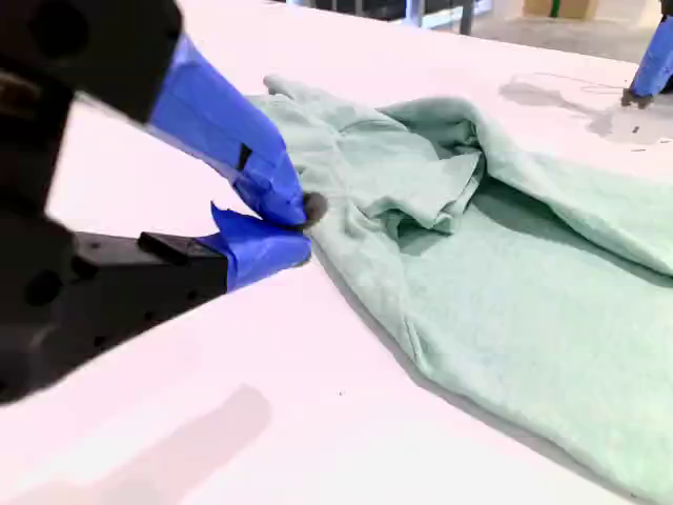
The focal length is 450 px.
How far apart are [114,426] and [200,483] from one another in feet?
0.107

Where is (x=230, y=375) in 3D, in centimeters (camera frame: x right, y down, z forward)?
(-4.1, 4.6, 14.3)

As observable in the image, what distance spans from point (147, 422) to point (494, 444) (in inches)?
3.77

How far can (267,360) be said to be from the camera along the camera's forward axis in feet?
0.488

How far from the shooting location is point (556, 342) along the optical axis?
0.151m

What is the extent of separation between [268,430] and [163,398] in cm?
3.4

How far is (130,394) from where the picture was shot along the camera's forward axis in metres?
0.136

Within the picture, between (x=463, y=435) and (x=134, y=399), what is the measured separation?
0.095 m

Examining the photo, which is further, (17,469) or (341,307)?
(341,307)

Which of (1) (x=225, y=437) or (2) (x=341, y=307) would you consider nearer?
(1) (x=225, y=437)

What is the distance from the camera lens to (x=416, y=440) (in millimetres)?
125

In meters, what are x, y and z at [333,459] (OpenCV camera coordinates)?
(-0.007, 0.062, 0.119)

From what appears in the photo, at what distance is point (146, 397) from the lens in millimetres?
135

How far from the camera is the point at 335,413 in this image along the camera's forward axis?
0.132 metres

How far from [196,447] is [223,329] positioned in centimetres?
4.6

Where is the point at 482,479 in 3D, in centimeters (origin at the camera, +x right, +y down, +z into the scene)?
(3.0, 6.5, 11.6)

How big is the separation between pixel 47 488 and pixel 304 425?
0.064 meters

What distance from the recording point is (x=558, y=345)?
151 mm

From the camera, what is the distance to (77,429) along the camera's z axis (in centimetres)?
12.6

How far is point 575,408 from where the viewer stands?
135 millimetres
